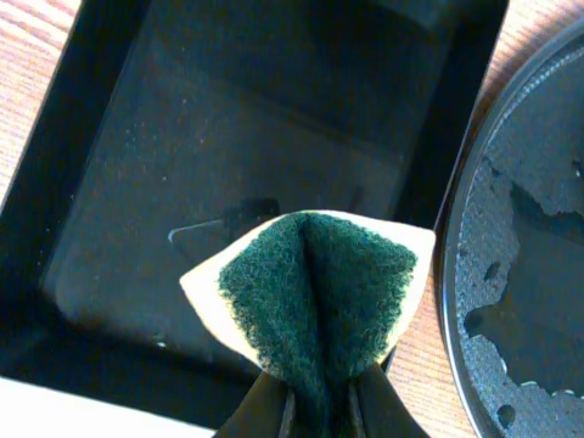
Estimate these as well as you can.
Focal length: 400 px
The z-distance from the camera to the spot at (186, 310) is 0.221 metres.
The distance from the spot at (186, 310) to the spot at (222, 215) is 0.056 metres.
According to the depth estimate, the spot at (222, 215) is 0.223 metres from the camera.
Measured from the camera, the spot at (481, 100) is 0.236 metres away.
